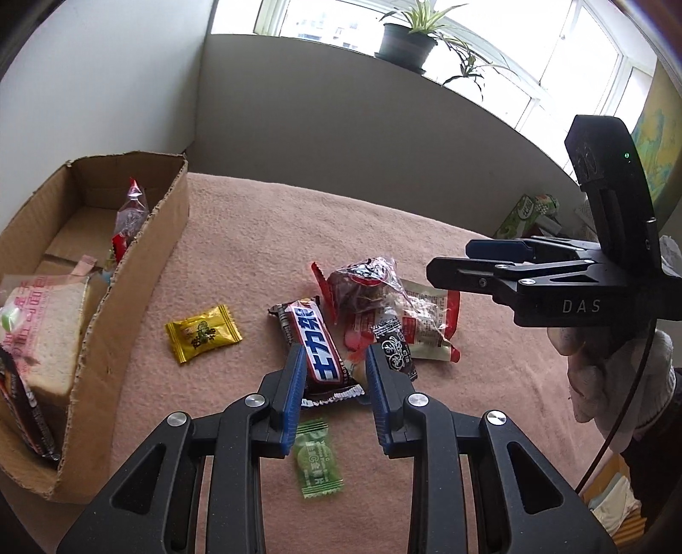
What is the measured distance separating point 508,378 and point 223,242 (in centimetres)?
29.6

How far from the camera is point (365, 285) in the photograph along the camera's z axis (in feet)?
0.596

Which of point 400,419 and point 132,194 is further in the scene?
point 132,194

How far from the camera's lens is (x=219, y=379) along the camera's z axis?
14.2 cm

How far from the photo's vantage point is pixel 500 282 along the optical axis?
10.3cm

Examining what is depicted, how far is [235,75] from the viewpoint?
45.7 centimetres

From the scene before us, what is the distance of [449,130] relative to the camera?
602 mm

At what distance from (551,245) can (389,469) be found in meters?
0.184

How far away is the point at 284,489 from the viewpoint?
110 millimetres

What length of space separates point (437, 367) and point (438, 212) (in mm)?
750

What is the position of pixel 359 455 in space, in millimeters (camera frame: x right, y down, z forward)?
(14, 105, 134)

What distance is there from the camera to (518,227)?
790mm

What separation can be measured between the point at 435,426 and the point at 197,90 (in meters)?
0.768

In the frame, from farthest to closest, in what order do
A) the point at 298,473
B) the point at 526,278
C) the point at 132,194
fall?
the point at 132,194 > the point at 298,473 > the point at 526,278

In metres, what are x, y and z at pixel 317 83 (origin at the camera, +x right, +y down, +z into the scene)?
(-0.045, -0.487, 0.502)

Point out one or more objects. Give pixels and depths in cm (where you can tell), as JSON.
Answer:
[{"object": "pink cloth", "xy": [264, 239], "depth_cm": 22.4}, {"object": "cardboard box", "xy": [128, 324], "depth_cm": 12.0}, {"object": "chocolate bar", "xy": [318, 347], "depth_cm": 15.7}, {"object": "bread packet", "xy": [41, 315]}]

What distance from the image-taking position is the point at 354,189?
0.747 meters

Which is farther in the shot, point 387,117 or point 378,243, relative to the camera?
point 387,117
